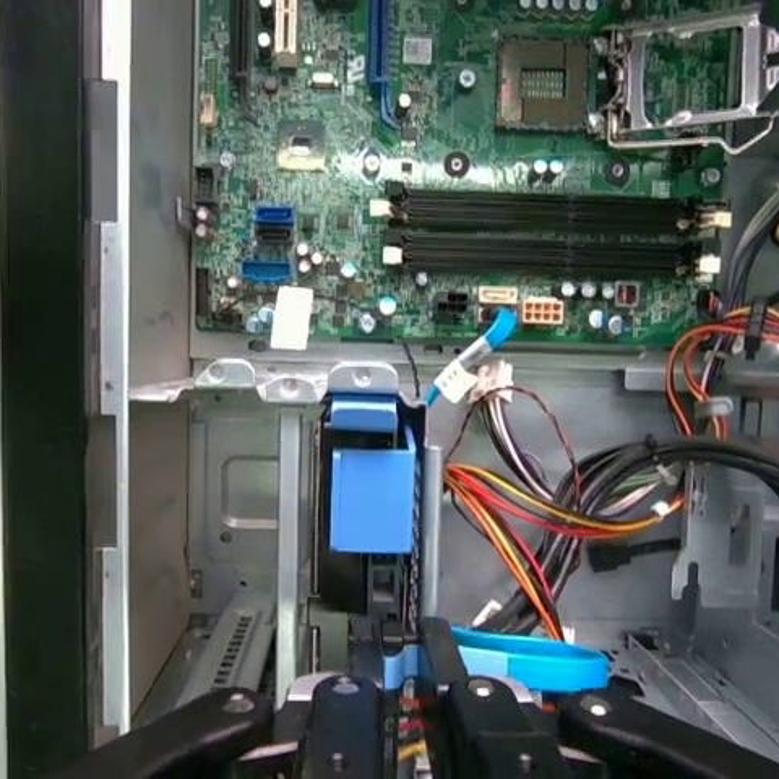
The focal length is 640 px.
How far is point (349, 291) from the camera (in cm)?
30.1
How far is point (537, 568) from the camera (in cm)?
25.4
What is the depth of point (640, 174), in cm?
30.0
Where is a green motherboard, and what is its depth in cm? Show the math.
Pixel: (401, 158)
Opposite edges: (195, 161), (723, 174)
Size in the image = sqrt((723 - 195)^2 + (174 - 161)^2) = 528 px
Physical size: about 24.6 cm
Depth = focal length * physical size / size in the image = 640 * 24.6 / 528 = 29.8 cm
